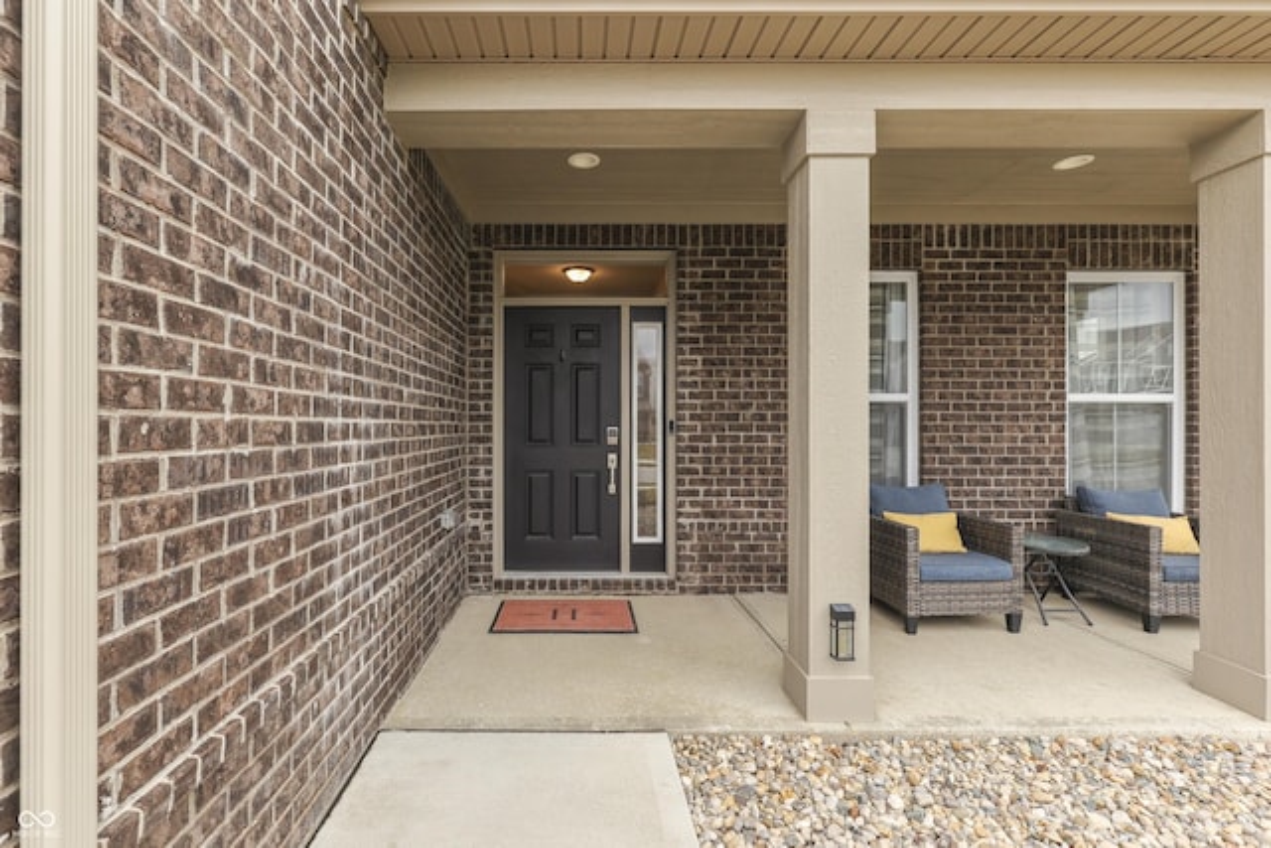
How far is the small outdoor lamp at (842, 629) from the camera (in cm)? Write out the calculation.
Opposite edges: (842, 603), (842, 661)
Real size ≈ 23.1 cm
Size in the image = 661 - 603 = 58 px
Focal length ≈ 650 px
Depth = focal length · real size / size in the image = 650 · 23.1 / 58 = 258.9 cm
